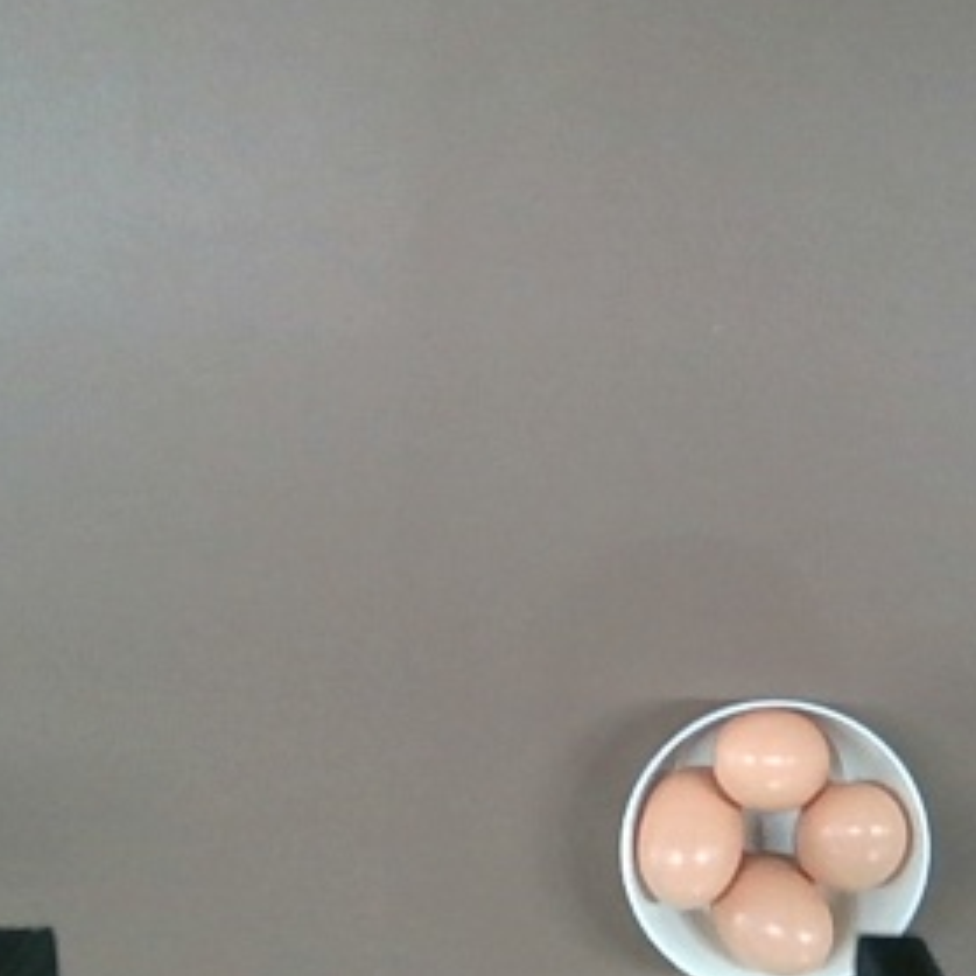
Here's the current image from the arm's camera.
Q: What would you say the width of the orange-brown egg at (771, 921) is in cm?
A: That'd be about 4.5 cm.
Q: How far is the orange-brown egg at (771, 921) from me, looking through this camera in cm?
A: The orange-brown egg at (771, 921) sits about 50.7 cm away.
